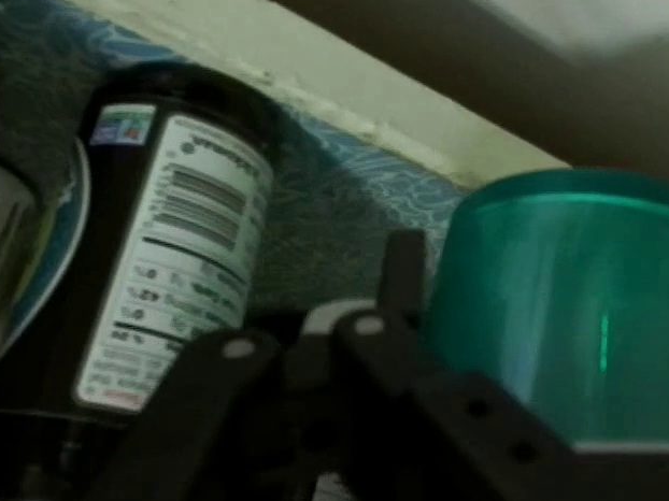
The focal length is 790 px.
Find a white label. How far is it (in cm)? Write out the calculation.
Location: (183, 270)
Edge pixels: (120, 254), (247, 297)
Apparent size = √((247 - 120)² + (297 - 254)²) = 134 px
Actual size ≈ 2.9 cm
Depth = focal length · actual size / apparent size = 790 · 2.9 / 134 = 17.1 cm
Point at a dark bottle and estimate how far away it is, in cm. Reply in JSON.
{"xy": [179, 125], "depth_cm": 17.0}
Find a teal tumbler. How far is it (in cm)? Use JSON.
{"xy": [594, 281], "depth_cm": 14.7}
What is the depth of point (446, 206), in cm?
23.3
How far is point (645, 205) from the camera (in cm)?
15.4
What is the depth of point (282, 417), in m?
0.113
